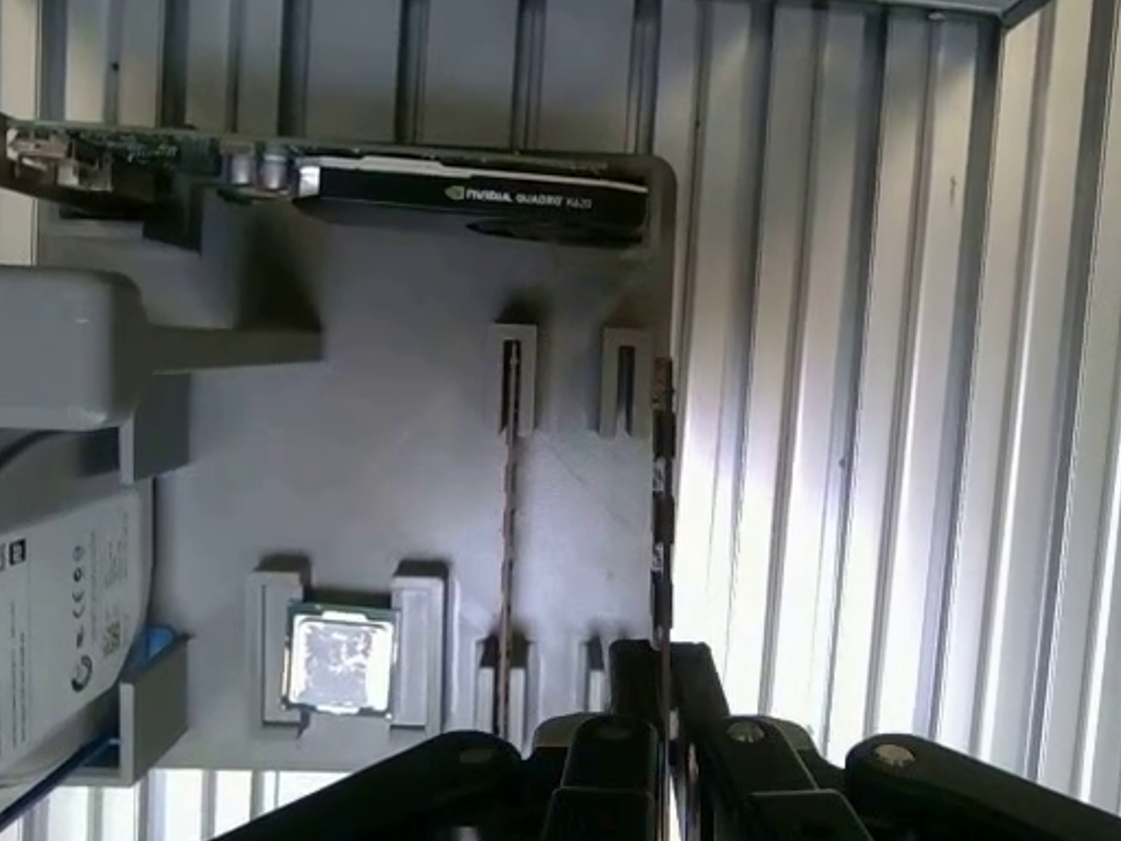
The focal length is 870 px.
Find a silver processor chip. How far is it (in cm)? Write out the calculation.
Pixel: (340, 664)
Edge pixels: (288, 656), (393, 664)
Apparent size = √((393 - 288)² + (664 - 656)²) = 105 px
Real size ≈ 3.5 cm
Distance from the camera = focal length × real size / apparent size = 870 × 3.5 / 105 = 29.0 cm
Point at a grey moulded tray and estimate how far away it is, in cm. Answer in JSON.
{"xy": [484, 292], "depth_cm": 28.8}
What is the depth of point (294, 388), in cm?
28.8
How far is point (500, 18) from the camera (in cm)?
28.7
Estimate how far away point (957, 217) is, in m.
0.300
